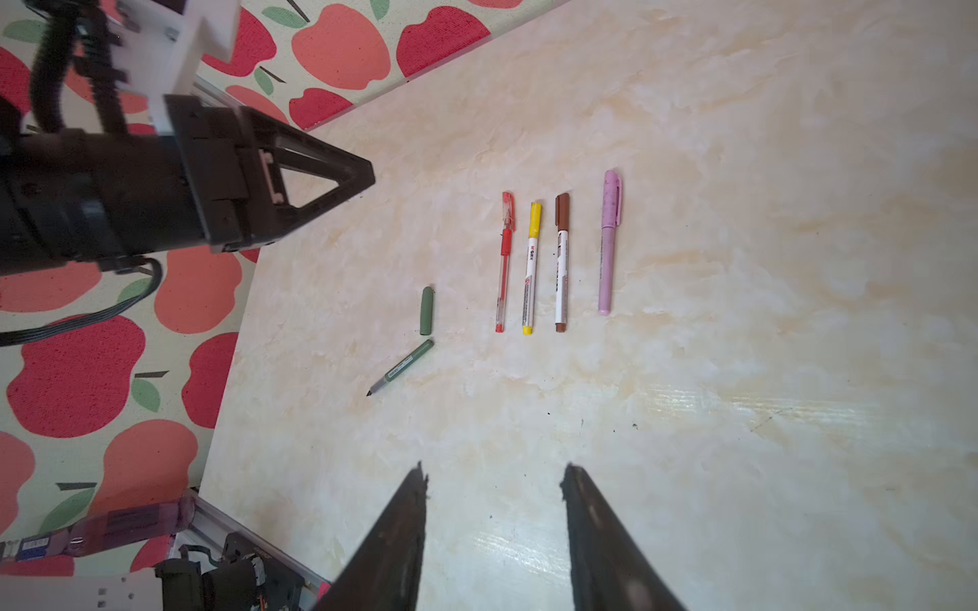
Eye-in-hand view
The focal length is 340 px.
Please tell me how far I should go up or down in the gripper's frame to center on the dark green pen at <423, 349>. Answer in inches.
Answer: 6.5 inches down.
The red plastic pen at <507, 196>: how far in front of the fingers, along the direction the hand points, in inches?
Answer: 14.0 inches.
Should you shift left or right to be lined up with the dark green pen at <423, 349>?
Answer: Left.
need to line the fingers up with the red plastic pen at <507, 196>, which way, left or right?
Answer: Right.
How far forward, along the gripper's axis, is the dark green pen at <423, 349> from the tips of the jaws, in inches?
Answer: 11.4 inches.
